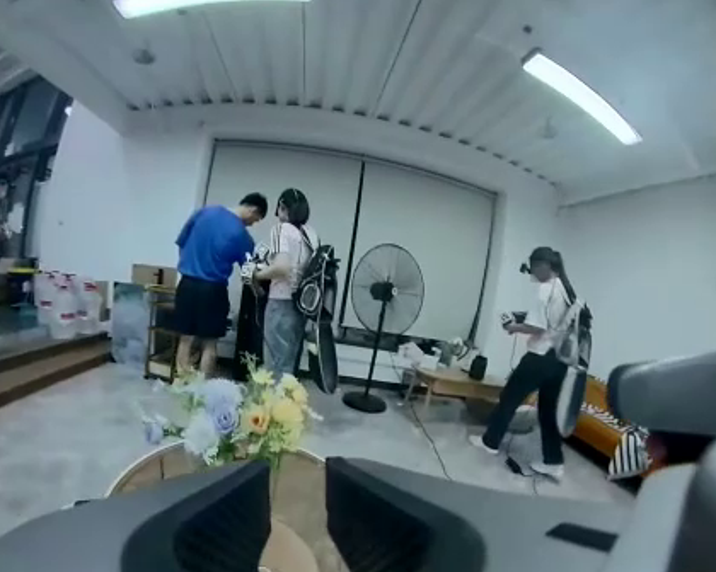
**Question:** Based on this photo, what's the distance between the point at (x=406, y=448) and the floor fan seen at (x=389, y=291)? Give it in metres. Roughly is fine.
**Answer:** 1.21

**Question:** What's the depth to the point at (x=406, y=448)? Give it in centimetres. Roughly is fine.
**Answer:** 153

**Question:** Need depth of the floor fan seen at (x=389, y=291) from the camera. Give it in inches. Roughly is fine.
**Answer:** 86

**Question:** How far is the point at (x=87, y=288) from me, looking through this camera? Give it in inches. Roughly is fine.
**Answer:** 67

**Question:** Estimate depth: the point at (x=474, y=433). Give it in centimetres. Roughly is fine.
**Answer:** 197

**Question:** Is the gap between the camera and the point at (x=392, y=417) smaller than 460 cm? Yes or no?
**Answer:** Yes

